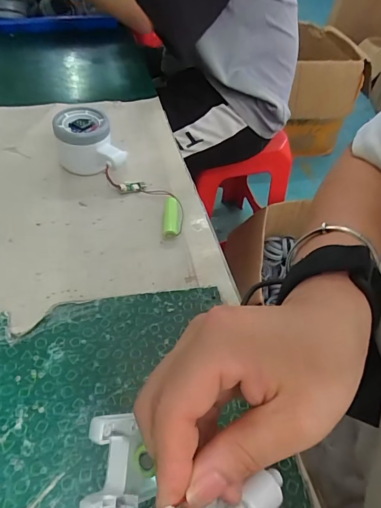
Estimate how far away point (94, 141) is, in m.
0.393
